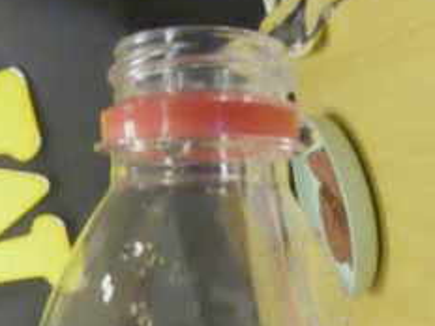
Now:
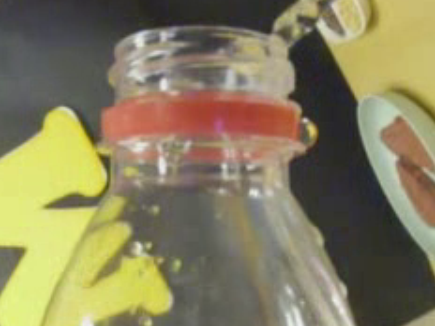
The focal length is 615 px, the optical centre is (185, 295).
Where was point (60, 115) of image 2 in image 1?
[11, 74]
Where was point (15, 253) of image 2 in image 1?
out of view
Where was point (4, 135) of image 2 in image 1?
out of view
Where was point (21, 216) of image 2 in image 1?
out of view
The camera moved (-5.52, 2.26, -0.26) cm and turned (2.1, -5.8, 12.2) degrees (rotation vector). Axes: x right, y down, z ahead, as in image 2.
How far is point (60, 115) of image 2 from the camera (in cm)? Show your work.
Same point in image 1: (11, 74)
Lens distortion: too large to triangulate
Depth: about 83.1 cm
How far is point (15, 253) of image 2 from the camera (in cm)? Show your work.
Same point in image 1: out of view, so can't triangulate
Depth: about 91.7 cm
